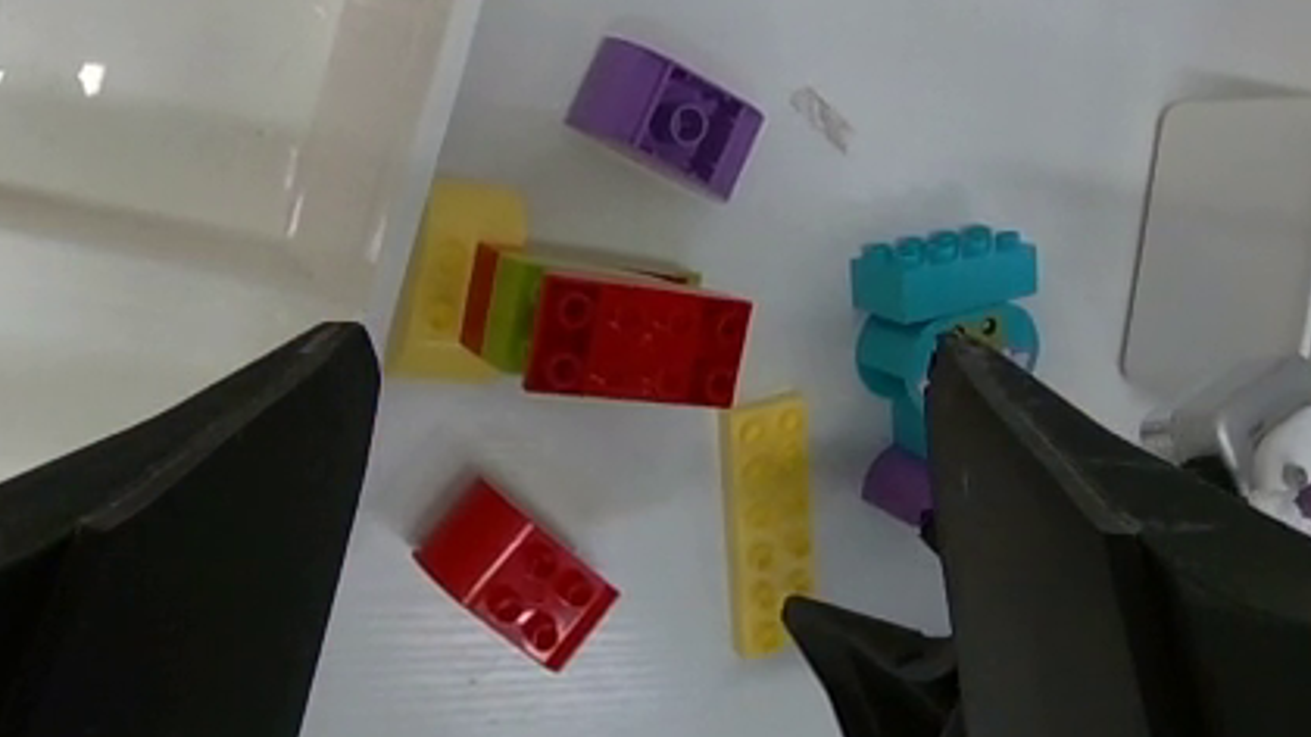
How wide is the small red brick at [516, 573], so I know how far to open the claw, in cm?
3.2 cm
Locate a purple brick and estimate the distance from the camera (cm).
[663, 113], 39.3 cm
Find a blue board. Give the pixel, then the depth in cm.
I don't see the blue board anywhere in the frame.
